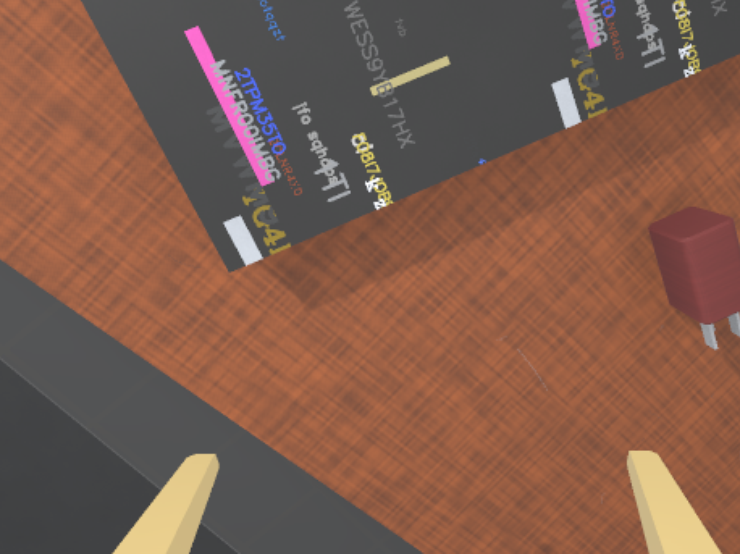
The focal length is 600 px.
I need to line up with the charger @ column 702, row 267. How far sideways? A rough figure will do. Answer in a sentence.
Taken left-right from the claw, the charger @ column 702, row 267 is located 10 cm to the right.
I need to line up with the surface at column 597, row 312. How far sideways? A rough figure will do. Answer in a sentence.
Taken left-right from the claw, the surface at column 597, row 312 is located 7 cm to the right.
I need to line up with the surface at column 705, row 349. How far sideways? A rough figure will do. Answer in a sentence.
Taken left-right from the claw, the surface at column 705, row 349 is located 12 cm to the right.
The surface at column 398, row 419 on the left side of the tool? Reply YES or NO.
YES.
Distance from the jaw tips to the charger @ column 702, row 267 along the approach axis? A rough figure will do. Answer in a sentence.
Along the tool axis, the charger @ column 702, row 267 sits beyond the tool tip by 10 cm.
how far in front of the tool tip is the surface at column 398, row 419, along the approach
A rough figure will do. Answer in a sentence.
Along where the gripper points, the separation between its tips and the surface at column 398, row 419 is 9 cm.
